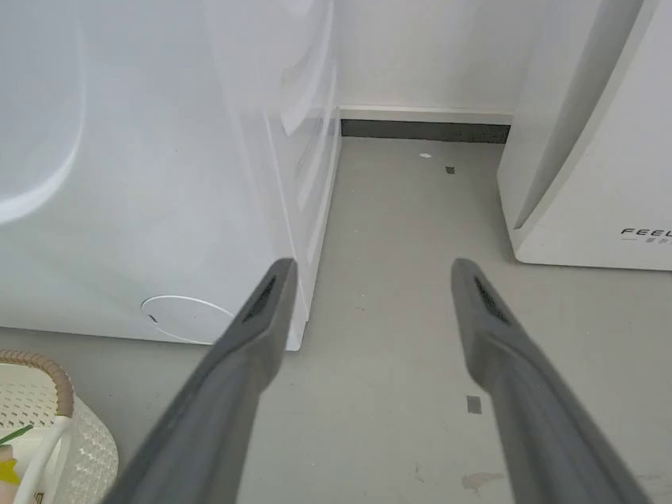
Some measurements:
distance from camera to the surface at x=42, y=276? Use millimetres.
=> About 417 millimetres from the camera.
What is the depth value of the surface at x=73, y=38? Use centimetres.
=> 23.4 centimetres, roughly.
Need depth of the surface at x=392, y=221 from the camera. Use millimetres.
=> About 674 millimetres from the camera.
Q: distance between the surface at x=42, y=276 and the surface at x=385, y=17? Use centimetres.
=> About 62.2 centimetres.
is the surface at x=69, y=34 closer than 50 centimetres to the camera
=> yes
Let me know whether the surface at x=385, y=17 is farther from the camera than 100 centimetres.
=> no
